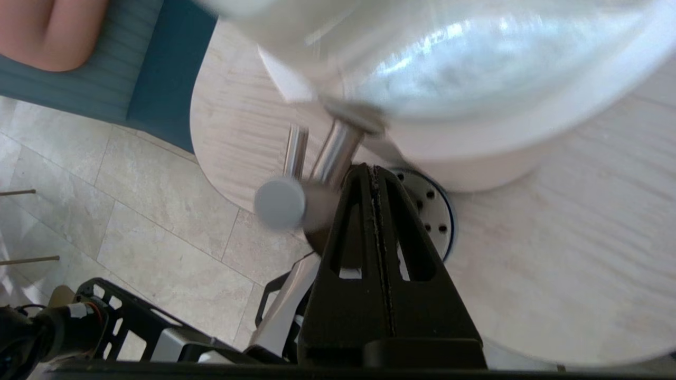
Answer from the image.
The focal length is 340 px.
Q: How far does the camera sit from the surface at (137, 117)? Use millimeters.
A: about 1016 mm
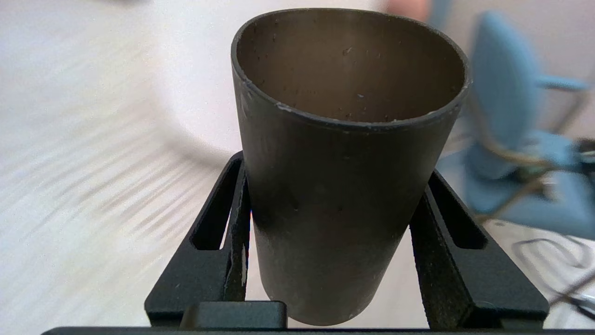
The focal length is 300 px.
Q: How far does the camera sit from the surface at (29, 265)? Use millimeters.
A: about 236 mm
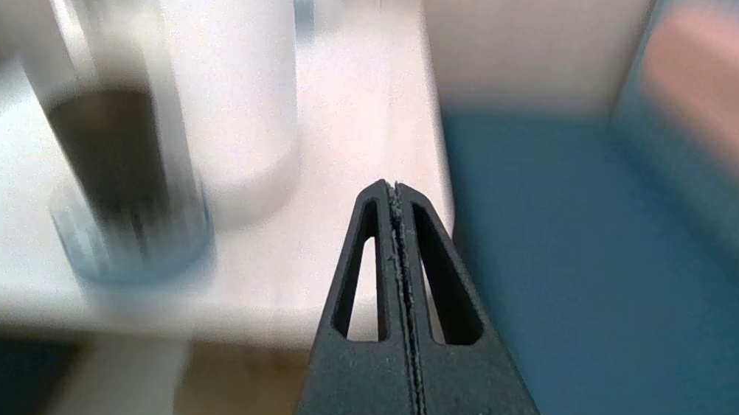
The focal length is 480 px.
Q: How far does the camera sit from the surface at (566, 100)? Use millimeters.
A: about 1486 mm
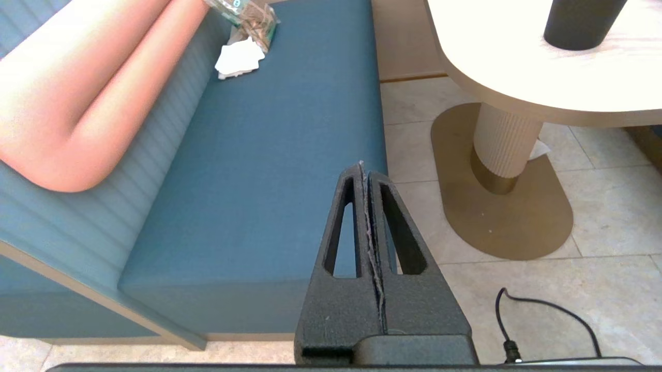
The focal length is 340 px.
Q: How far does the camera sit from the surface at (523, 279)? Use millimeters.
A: about 1039 mm
